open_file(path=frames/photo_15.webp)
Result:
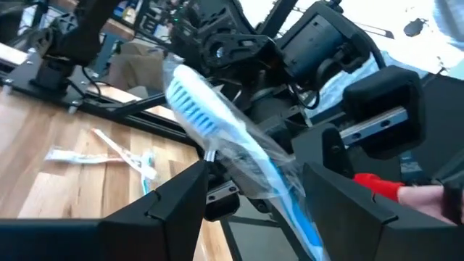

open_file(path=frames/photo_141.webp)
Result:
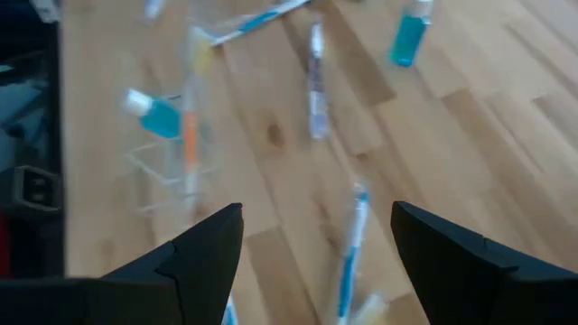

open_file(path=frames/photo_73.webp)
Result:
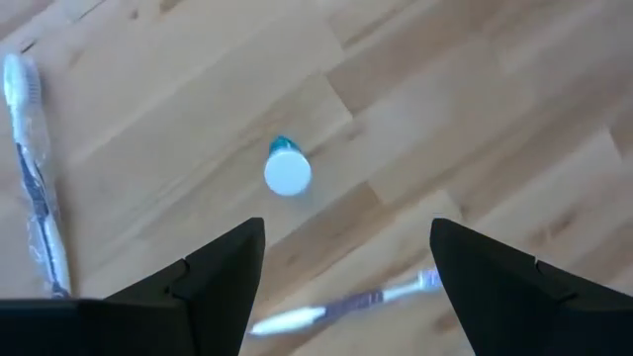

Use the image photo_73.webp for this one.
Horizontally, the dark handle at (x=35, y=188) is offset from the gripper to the left.
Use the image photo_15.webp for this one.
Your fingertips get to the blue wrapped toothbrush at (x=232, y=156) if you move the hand 11 millimetres to the left, 11 millimetres up and 5 millimetres back.
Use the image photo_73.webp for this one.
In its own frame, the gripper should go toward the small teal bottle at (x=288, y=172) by 25 millimetres to the left and 6 millimetres up.
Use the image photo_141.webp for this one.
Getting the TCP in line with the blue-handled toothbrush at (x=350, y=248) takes 42 millimetres to the right and 119 millimetres down.
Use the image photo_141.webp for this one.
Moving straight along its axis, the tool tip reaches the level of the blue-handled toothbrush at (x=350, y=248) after 135 millimetres.
